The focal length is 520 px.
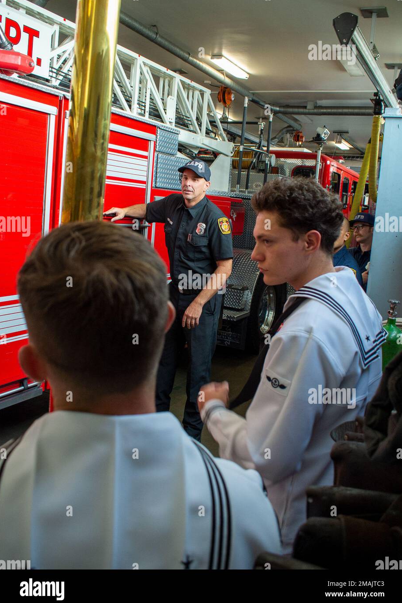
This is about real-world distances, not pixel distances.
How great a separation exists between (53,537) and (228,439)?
813 millimetres

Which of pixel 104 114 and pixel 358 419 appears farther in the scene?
pixel 358 419

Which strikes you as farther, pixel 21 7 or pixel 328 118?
pixel 328 118

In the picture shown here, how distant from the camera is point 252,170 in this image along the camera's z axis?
9.56 m

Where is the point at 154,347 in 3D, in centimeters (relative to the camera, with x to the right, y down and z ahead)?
(-7, 7, 82)

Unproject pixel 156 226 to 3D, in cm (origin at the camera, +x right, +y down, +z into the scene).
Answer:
(-43, -73, 508)

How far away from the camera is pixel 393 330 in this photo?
3.10m

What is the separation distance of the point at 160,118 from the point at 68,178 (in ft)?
18.0

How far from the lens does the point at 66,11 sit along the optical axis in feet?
33.3

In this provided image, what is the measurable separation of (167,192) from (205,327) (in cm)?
190

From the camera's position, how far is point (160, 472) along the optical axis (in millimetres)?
755

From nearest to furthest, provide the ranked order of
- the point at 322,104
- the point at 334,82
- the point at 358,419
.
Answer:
the point at 358,419, the point at 334,82, the point at 322,104

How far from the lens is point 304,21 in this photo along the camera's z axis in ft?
31.4

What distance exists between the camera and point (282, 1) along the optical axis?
28.5 ft

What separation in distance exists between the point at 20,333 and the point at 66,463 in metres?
3.22

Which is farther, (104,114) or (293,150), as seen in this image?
(293,150)

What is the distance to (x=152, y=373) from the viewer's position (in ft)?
2.75

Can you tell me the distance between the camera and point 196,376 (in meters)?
4.02

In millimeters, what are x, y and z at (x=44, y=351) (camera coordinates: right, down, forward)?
(-238, 77, 797)

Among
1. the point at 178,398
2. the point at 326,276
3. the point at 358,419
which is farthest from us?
the point at 178,398

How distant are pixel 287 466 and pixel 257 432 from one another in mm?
120

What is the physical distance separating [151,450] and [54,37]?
4515 mm

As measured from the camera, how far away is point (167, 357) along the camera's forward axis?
3.93 metres
